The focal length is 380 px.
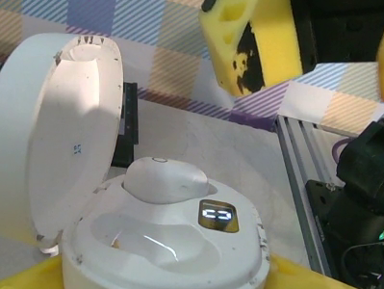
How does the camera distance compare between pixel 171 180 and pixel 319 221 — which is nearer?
pixel 171 180

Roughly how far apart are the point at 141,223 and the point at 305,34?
13.6 centimetres

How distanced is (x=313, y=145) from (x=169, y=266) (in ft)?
2.196

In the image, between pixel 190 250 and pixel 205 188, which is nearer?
pixel 190 250

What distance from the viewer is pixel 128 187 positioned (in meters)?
0.081

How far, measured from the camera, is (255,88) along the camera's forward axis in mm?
139

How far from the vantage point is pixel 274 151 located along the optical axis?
0.641 m

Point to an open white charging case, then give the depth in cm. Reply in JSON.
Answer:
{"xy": [165, 272], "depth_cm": 5.8}

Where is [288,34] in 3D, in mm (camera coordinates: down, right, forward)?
(-46, 40, 159)

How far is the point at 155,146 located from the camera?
0.563 meters

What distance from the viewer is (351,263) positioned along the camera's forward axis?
44.6 centimetres

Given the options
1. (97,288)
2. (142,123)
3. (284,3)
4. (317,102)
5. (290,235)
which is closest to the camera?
(97,288)

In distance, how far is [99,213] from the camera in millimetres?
73

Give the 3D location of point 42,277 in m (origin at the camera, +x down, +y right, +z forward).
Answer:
(0.025, -0.029, 0.070)

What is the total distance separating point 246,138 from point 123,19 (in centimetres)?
31.3

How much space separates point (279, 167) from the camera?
0.603m

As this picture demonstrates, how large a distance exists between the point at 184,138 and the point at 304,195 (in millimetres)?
198

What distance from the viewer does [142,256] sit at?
0.061m
